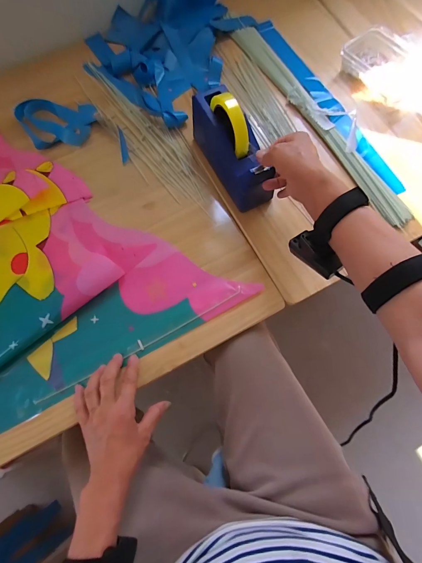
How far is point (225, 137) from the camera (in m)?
0.46
